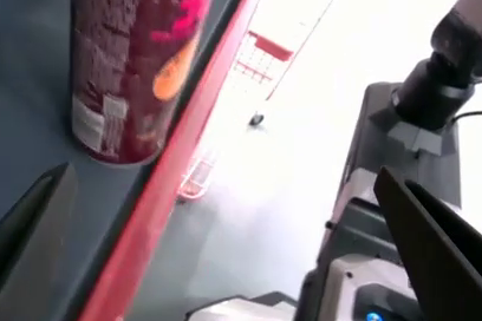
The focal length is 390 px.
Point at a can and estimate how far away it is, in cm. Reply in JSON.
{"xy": [137, 13], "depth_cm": 17.2}
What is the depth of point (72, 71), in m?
0.220
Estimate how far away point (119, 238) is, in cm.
23.1
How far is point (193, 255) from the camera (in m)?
1.266
